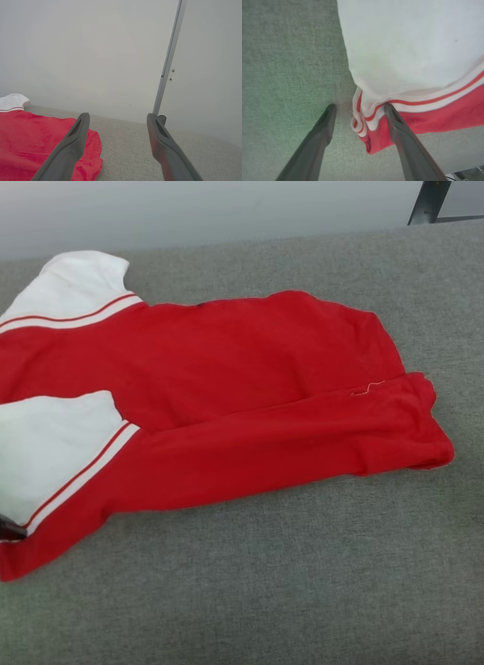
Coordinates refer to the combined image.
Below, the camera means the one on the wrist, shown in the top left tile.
**How much distance separates the camera from the thin metal post at pixel 169,59 in centimetres? Round it. Number only.**
58

**What's the camera-distance offset of the point at 231,29 beyond the point at 32,108 in centimetres? Round it. Number only.**
12

**At what distance from the camera does the pale wall at pixel 75,45 appear in centimetres? Round it. Number only.**
57

**Does the point at 62,111 lie beyond 70 cm of the camera? (yes/no)**
no

**Checking: how far is the point at 43,55 from my camera right now in centimetres? Round it. Number only.**
59

**I'd like the distance from the camera to the point at 5,81. I need it in centimetres. Round it. Number only.**
65

**please estimate depth for the point at 170,30
I need it in centimetres. Round it. Number only.**
53

**What is the distance between the camera and the point at 6,16 in centimetres? Round it. Number only.**
55

